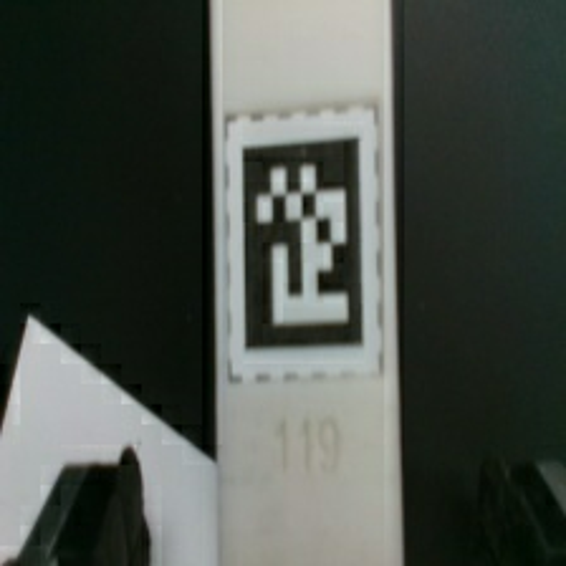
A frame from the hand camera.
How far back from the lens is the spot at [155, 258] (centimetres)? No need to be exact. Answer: 10 centimeters
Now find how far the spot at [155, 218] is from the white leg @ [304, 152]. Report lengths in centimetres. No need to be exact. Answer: 5 centimeters
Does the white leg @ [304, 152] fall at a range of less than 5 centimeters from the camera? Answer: no
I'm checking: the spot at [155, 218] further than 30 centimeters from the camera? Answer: no
